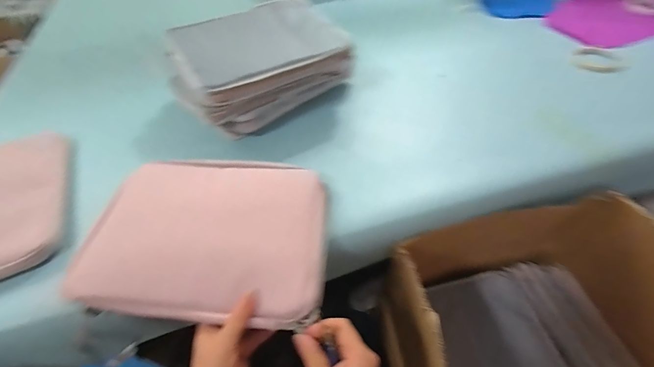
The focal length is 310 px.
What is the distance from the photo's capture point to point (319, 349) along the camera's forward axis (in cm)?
35.0

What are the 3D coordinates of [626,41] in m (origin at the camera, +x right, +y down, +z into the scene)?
(0.684, -0.326, 0.713)

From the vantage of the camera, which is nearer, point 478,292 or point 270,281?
point 270,281

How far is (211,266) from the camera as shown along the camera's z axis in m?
0.366

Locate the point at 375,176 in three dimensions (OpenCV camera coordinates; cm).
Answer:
(8.2, -1.2, 52.6)

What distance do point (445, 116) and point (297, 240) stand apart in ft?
1.242

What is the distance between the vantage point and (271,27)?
0.609m

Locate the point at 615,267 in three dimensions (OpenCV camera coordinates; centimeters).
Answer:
(52.4, 15.4, 56.7)

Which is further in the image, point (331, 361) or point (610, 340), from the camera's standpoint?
point (610, 340)

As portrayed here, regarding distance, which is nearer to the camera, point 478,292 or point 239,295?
point 239,295

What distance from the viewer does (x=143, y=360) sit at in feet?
2.283

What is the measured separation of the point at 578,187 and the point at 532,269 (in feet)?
0.870

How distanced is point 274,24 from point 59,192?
18.53 inches

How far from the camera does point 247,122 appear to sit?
0.544 meters

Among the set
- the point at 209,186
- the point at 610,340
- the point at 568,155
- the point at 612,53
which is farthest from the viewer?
the point at 612,53

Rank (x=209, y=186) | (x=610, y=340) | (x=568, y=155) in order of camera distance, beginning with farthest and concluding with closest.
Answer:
(x=610, y=340) → (x=568, y=155) → (x=209, y=186)

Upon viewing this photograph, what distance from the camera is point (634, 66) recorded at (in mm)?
625

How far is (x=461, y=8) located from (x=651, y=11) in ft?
1.511

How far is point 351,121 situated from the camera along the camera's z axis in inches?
23.09

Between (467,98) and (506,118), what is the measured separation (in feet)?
0.264

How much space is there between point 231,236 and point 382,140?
318 mm

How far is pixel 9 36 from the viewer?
4.651 ft

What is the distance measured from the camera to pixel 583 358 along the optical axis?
1.850ft
